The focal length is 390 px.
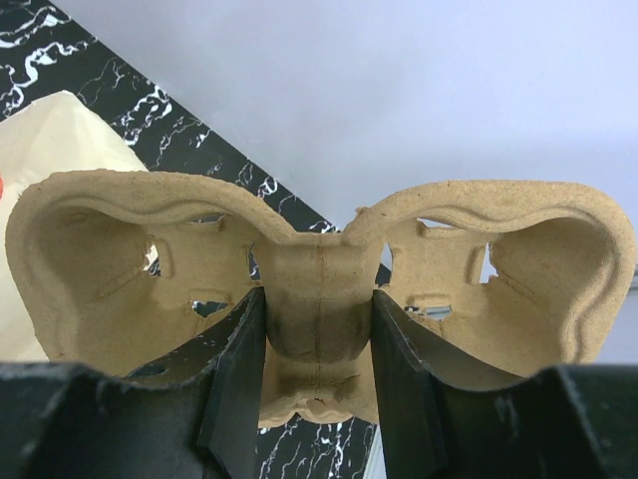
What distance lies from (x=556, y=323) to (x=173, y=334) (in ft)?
0.498

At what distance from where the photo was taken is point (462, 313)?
0.167 metres

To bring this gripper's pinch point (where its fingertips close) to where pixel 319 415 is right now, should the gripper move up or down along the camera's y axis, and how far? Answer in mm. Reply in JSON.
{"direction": "down", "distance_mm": 48}

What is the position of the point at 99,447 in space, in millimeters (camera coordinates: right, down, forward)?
(-23, 21, 40)

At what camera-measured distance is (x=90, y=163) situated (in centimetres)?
26.5

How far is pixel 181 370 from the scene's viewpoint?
2.84 inches

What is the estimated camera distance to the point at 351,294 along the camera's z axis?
0.417 feet

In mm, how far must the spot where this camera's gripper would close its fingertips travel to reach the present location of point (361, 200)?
512

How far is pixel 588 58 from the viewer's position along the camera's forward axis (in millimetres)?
359

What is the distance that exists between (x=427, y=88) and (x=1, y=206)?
404mm

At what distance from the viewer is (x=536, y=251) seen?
5.67 inches

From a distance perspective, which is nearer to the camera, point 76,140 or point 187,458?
point 187,458

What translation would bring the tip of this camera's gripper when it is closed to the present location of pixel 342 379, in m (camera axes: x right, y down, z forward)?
(0.009, 0.030, -0.007)

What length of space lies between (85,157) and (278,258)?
0.214 metres

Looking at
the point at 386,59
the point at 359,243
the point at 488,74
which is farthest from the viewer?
the point at 386,59

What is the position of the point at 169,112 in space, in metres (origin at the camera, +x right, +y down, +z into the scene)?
(-0.235, -0.202, 0.597)

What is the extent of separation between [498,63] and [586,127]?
0.121 meters

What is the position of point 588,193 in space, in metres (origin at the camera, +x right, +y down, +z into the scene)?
(0.079, -0.015, 0.115)

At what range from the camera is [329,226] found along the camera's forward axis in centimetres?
73.1

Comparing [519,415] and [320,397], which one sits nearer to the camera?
[519,415]

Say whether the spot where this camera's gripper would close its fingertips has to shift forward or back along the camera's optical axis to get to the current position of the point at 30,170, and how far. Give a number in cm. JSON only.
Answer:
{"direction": "forward", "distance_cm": 8.7}

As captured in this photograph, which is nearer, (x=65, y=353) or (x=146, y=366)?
(x=146, y=366)

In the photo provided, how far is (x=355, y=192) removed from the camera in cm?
63.6

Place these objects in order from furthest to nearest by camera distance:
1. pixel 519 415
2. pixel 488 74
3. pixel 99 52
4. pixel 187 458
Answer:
pixel 99 52 → pixel 488 74 → pixel 187 458 → pixel 519 415

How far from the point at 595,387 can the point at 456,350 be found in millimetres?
55

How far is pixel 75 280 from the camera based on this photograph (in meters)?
0.139

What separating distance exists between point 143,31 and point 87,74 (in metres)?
0.102
